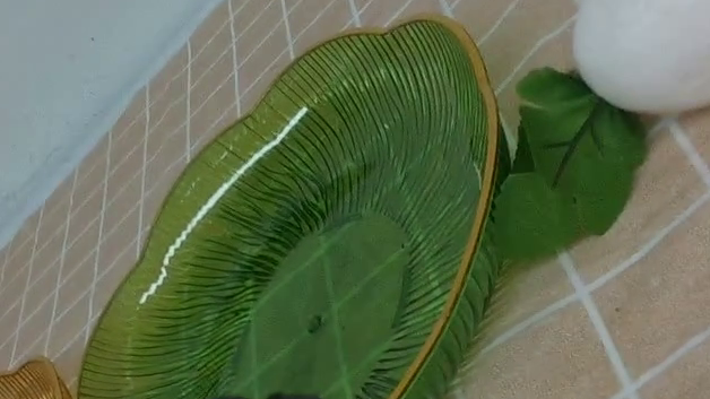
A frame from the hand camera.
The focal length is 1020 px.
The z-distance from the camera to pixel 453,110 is 16.0 in.
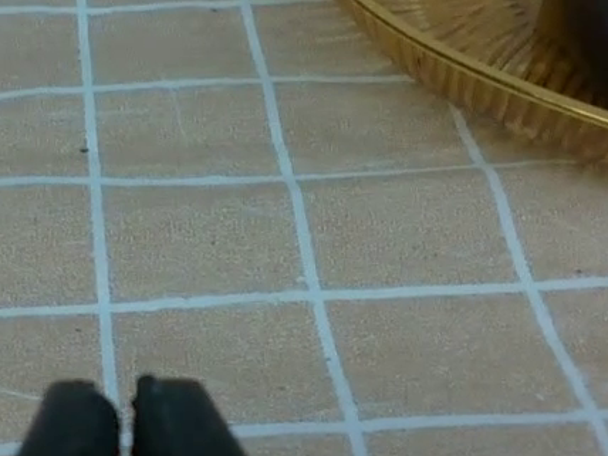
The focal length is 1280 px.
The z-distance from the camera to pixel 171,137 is 13.0 in.
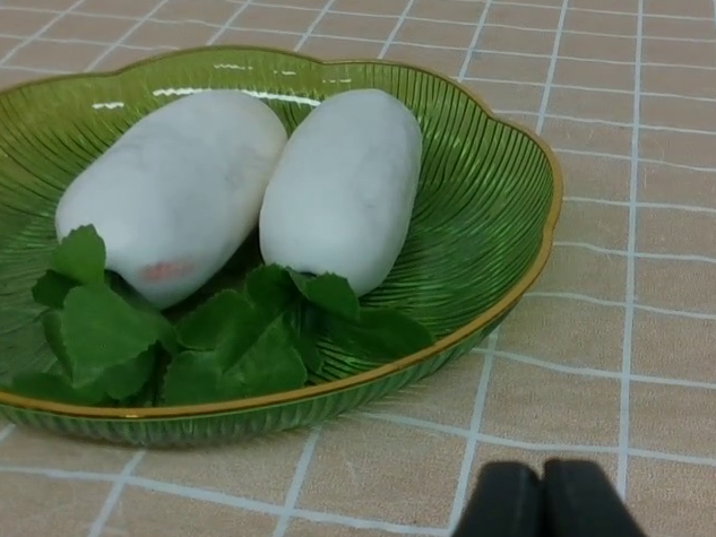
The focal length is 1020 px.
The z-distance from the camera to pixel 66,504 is 12.3 in.
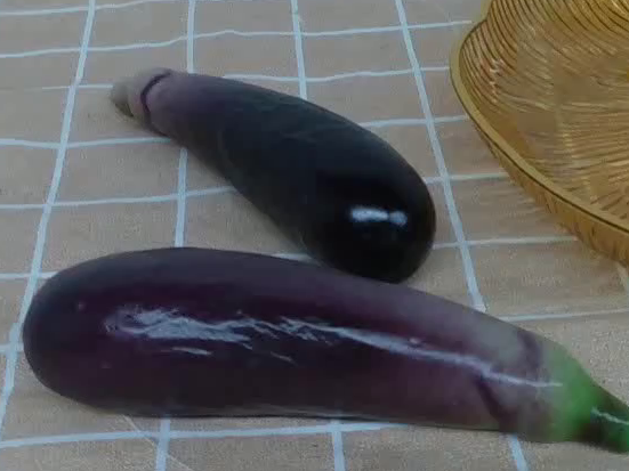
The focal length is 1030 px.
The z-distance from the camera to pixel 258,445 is 11.1 in.
